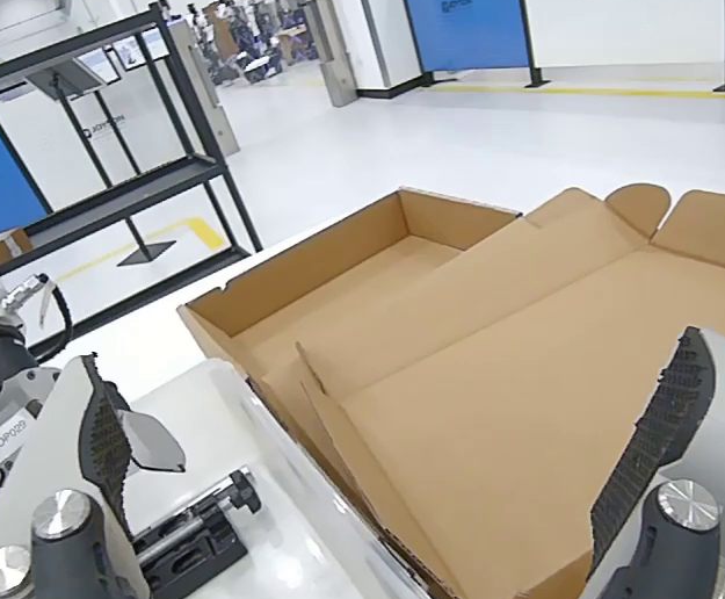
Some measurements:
the cardboard box located at (487, 421) camera distance: 14in
estimated depth of the spot at pixel (450, 488): 12in
more distant: the spot at pixel (332, 202) or the spot at pixel (497, 545): the spot at pixel (332, 202)
the spot at pixel (588, 165) distance from the spot at pixel (672, 585): 99in
the spot at pixel (588, 165) observed depth: 93in
